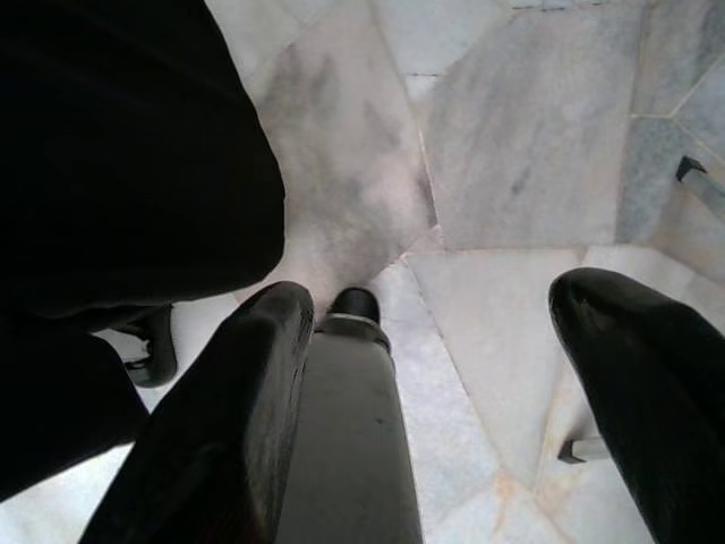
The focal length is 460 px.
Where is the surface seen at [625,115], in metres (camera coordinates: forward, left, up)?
(0.612, -0.352, 0.205)

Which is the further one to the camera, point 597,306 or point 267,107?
point 267,107

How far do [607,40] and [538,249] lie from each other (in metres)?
0.292

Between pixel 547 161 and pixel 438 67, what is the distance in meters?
0.193

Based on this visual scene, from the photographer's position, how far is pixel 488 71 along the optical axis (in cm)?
61.0

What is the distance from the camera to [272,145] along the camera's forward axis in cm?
62.1

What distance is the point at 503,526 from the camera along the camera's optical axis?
25.62 inches

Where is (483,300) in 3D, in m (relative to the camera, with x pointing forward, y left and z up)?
(0.628, -0.164, -0.045)

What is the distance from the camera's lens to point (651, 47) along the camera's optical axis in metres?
0.607

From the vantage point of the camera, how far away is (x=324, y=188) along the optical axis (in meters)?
0.623

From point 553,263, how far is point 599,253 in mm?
65

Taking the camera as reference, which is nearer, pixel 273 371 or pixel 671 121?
pixel 273 371

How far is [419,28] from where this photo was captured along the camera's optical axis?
60.8 centimetres

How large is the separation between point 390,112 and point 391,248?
0.599 ft

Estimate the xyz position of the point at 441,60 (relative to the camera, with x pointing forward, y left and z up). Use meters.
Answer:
(0.610, -0.104, 0.277)

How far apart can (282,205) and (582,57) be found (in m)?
0.444

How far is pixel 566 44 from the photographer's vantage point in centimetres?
60.7

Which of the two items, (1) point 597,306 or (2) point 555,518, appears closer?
(1) point 597,306

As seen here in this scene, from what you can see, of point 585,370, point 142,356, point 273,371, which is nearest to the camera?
point 273,371

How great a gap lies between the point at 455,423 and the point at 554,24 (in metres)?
0.555

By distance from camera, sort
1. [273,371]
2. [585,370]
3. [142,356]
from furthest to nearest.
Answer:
[142,356], [585,370], [273,371]

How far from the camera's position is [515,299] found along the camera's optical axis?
2.059 ft

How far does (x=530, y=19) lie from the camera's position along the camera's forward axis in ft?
1.988
